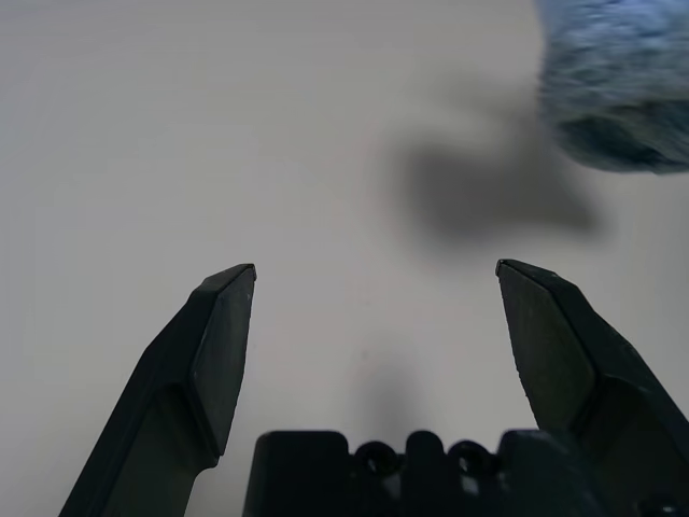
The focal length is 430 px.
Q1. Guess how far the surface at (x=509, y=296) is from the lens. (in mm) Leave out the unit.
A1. 113

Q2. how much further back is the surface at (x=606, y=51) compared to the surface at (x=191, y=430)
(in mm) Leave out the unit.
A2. 84

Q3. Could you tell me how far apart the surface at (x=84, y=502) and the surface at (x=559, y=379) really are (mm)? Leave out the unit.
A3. 85

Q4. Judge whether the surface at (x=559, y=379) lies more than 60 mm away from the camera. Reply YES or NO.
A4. YES

